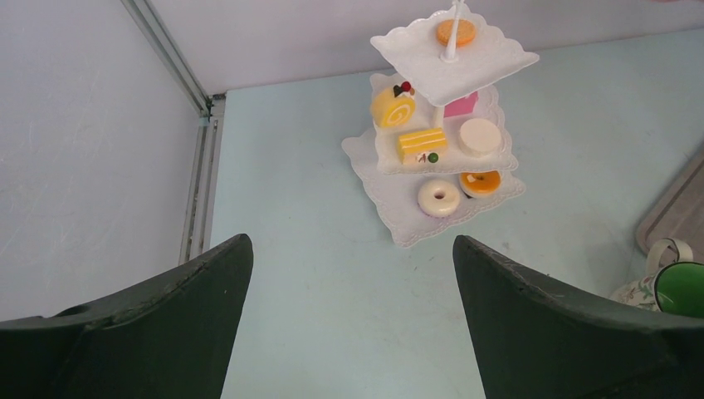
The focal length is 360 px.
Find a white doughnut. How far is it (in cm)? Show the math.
Pixel: (438, 193)
Endpoints: (420, 189), (457, 207)
Apparent size = √((457 - 420)² + (207 - 189)²) = 41 px
Actual size ≈ 6.6 cm
Depth = focal length × actual size / apparent size = 360 × 6.6 / 41 = 58.0 cm
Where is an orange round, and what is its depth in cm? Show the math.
Pixel: (485, 184)
Endpoints: (462, 184), (501, 181)
Apparent size = √((501 - 462)² + (184 - 181)²) = 39 px
Actual size ≈ 6.5 cm
Depth = focal length × actual size / apparent size = 360 × 6.5 / 39 = 60.0 cm
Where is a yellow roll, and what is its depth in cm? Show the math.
Pixel: (392, 110)
Endpoints: (372, 100), (409, 118)
Apparent size = √((409 - 372)² + (118 - 100)²) = 41 px
Actual size ≈ 6.0 cm
Depth = focal length × actual size / apparent size = 360 × 6.0 / 41 = 52.7 cm
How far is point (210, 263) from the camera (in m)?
0.108
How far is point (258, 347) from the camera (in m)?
0.536
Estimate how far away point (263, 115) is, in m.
0.751
